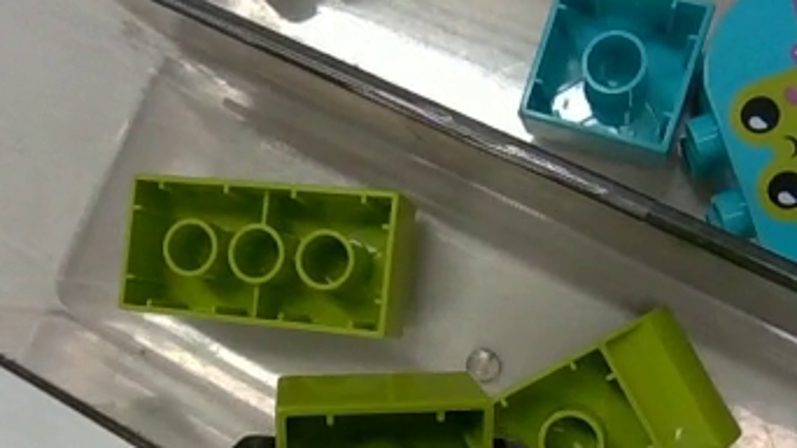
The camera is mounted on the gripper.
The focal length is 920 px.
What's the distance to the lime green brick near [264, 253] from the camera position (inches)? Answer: Roughly 8.3 inches from the viewpoint.
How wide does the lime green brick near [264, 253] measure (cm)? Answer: I'd estimate 3.1 centimeters.
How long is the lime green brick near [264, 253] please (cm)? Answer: That's around 6.5 centimeters.
